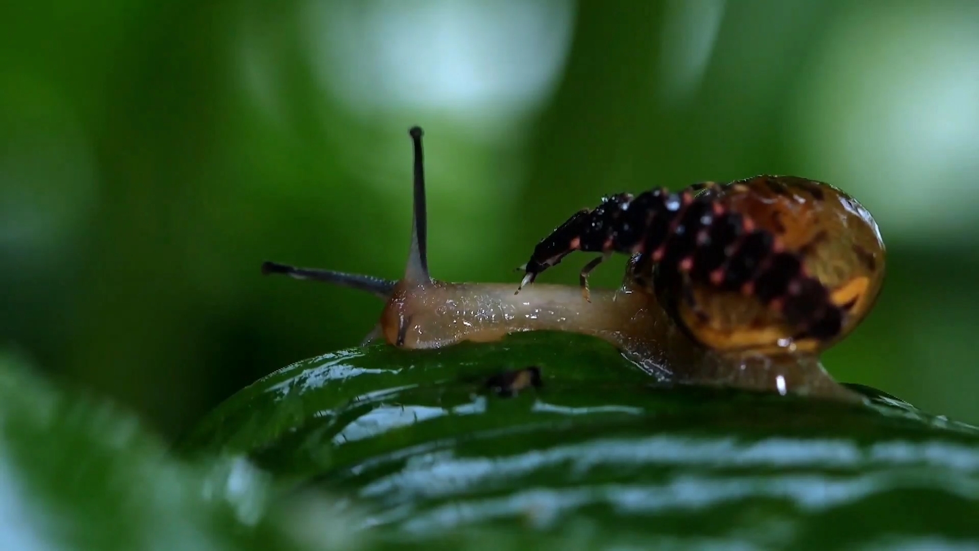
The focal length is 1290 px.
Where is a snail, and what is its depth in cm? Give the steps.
Position in the image: (664, 284)
Edge pixels: (267, 273), (879, 279)
Size in the image = √((879 - 267)² + (279 - 273)²) = 612 px
True size ≈ 2.2 cm
Distance = focal length · true size / size in the image = 1290 · 2.2 / 612 = 4.6 cm
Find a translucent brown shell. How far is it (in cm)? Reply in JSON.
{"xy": [799, 232], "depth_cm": 4.5}
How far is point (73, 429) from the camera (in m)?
0.029
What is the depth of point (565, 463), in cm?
3.5
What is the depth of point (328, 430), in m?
0.038
